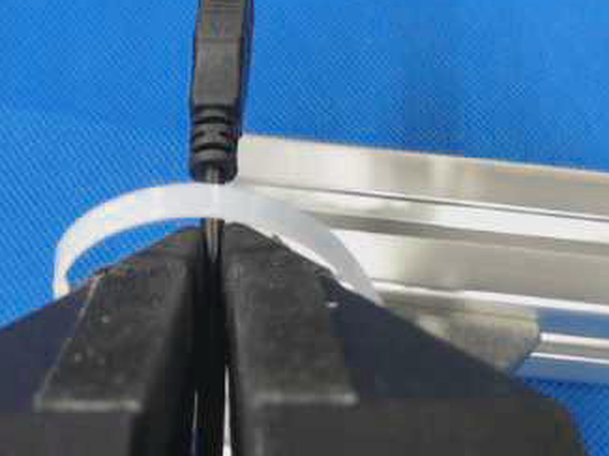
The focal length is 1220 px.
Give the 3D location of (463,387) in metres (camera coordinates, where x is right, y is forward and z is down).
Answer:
(0.012, 0.097, 0.013)

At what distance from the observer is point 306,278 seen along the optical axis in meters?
0.130

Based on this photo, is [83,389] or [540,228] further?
[540,228]

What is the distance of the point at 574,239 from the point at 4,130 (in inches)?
4.43

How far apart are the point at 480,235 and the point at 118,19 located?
0.098 metres

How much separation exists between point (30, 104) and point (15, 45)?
0.016 m

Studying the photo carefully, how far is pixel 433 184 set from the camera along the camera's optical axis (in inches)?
8.26

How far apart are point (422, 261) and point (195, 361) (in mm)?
76

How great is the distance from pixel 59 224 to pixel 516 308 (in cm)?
8.8

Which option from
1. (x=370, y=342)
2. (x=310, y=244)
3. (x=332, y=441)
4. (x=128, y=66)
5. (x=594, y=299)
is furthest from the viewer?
(x=128, y=66)

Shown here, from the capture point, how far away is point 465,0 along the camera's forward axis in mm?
274

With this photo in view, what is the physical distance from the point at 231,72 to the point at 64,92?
11.1 cm

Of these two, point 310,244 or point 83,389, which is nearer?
point 83,389

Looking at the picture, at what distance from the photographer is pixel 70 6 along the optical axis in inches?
10.24

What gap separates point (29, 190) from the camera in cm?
23.5

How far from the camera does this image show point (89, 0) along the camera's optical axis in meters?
0.261

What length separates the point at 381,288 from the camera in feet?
0.656

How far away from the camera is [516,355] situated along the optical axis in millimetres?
202

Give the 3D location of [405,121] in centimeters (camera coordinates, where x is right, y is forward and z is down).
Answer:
(2.1, 25.4, -2.2)

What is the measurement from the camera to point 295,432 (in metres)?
0.090

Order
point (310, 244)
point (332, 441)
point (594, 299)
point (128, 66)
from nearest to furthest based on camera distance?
point (332, 441)
point (310, 244)
point (594, 299)
point (128, 66)

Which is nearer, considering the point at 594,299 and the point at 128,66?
the point at 594,299

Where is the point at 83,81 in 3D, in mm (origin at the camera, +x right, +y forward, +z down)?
(-46, 250, -30)
